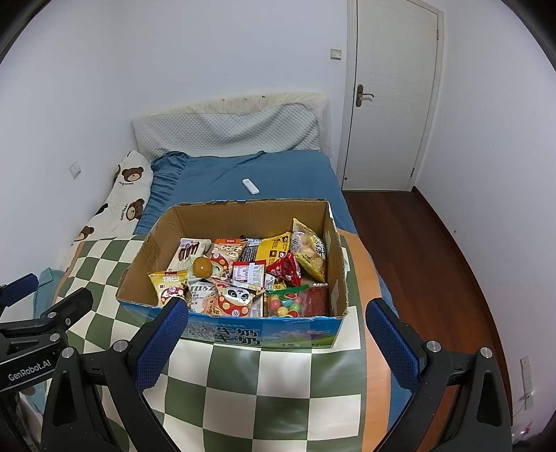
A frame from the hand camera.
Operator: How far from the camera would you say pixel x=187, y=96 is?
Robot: 1.32 m
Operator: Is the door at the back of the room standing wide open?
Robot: No, the door is closed.
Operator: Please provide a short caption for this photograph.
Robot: An open carton of packaged snacks rests at the end of a bed in a small room with white walls.
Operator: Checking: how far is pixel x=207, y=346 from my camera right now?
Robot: 0.30 m
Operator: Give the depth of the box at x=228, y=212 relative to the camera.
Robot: 0.44 m
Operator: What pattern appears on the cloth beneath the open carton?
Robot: A green and white checkered pattern
